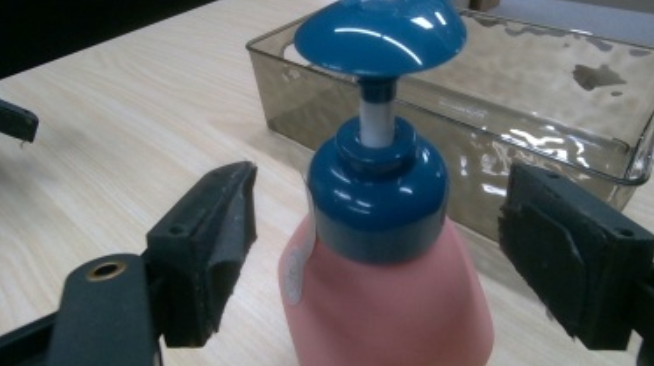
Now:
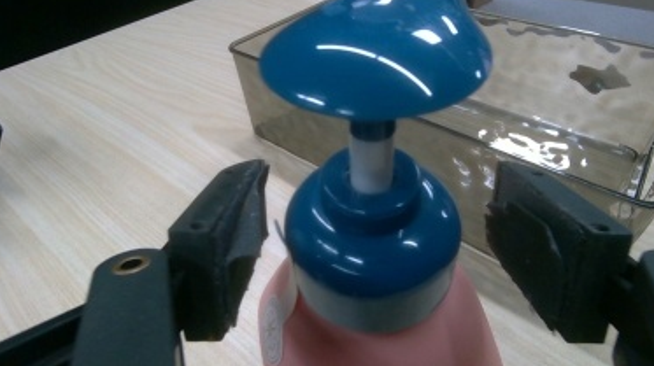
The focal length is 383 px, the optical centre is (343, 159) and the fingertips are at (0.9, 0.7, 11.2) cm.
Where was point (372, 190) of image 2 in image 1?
[377, 145]
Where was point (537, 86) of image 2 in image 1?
[535, 84]
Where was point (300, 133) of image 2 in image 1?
[311, 126]
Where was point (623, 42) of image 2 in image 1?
[613, 41]
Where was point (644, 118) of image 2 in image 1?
[634, 113]
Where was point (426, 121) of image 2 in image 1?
[429, 112]
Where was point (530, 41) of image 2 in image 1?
[527, 40]
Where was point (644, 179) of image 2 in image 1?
[630, 167]
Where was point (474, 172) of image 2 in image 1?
[472, 158]
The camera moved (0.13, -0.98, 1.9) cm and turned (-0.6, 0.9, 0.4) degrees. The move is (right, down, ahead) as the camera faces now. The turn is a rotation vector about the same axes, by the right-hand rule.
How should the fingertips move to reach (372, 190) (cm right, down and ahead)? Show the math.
Same point in image 1: (377, 145)
Lens distortion: small
Without the rotation = (377, 145) rotated by (0.6, -0.9, -0.4) degrees = (371, 141)
Disparity in y = 141 - 190 = -49 px
Pixels from centre = 141 - 159 = -18 px
Depth = (focal length * move down - pixels from centre * move ahead) / disparity = (383 * (-0.98) - (-18) * 1.9) / (-49) = (-375.34 - (-34.2)) / (-49) = -341.14 / (-49) = 7.0 cm
Right of the camera = (x - centre x) * depth / focal length = (372 - 343) * 7.0 / 383 = 0.5 cm
Down from the camera = (y - centre y) * depth / focal length = (190 - 159) * 7.0 / 383 = 0.6 cm
From the fingertips = (right, down, depth) - fingertips = (0.5, 0.6, 7.0) - (0.9, 0.7, 11.2) = (-0.4, -0.1, -4.2) cm
Would the fingertips close on that exact spot? maybe
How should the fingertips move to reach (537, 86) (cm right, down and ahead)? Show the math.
Same point in image 1: (535, 84)
Lens distortion: small
Without the rotation = (535, 84) rotated by (0.6, -0.9, -0.4) degrees = (527, 79)
Disparity in x = 527 - 537 = -10 px
Pixels from centre = 527 - 343 = 184 px
Depth = (focal length * move right - pixels from centre * move ahead) / disparity = (383 * 0.13 - 184 * 1.9) / (-10) = (49.79 - 349.6) / (-10) = -299.81 / (-10) = 30.0 cm
Right of the camera: about 15.4 cm
Down from the camera: about -5.7 cm
From the fingertips = (right, down, depth) - fingertips = (15.4, -5.7, 30.0) - (0.9, 0.7, 11.2) = (14.5, -6.4, 18.8) cm
Would the fingertips close on that exact spot? no
